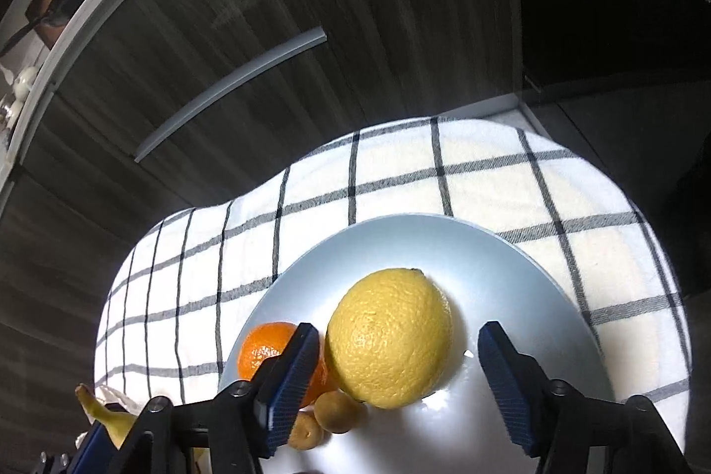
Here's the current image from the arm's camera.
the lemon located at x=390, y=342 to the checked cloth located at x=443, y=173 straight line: 12.5 centimetres
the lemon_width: 5.2 centimetres
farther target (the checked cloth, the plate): the checked cloth
